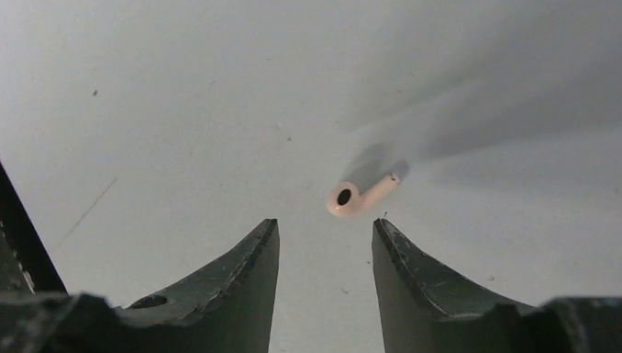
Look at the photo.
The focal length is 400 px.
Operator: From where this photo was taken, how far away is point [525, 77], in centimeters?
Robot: Roughly 14.4 centimeters from the viewpoint.
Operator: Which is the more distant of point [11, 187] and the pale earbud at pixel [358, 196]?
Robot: Point [11, 187].
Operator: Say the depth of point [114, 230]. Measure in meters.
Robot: The depth is 0.221 meters.
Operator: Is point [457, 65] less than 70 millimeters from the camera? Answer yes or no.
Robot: no
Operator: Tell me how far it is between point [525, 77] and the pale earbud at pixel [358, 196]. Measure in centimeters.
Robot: About 8.0 centimeters, straight-line.
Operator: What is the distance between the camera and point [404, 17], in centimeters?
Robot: Depth: 15.2 centimeters.
